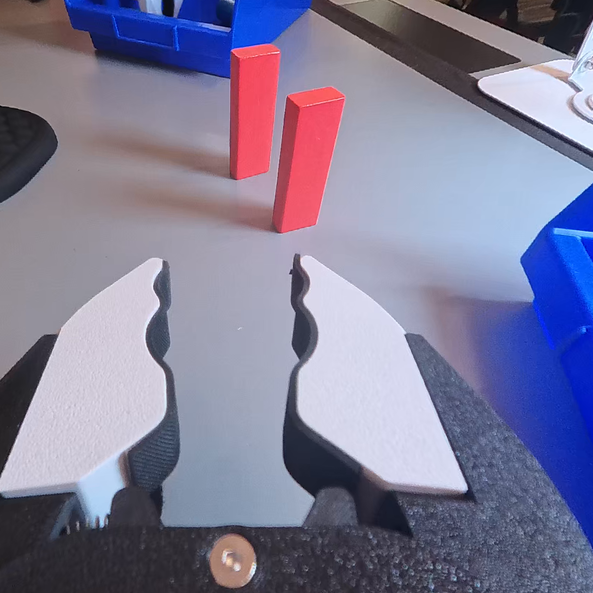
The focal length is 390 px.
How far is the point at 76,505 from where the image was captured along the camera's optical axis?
5.8cm

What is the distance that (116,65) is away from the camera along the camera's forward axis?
0.407 meters

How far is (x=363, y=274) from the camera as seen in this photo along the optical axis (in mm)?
261

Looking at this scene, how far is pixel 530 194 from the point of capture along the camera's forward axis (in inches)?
13.25

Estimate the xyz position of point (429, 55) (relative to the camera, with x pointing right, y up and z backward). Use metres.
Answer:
(0.152, 0.291, -0.494)

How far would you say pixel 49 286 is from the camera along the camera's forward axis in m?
0.219

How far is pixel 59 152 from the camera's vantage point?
30.0 centimetres

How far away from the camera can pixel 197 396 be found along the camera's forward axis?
19.4 cm

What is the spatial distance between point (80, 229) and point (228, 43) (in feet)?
0.815

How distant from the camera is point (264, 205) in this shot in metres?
0.290

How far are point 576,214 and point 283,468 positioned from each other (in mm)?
189

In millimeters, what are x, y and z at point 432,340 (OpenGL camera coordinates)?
(73, -23, -237)

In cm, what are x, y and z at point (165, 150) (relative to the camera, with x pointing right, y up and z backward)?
(-11.5, 12.7, -31.9)

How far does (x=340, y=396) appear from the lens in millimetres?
80
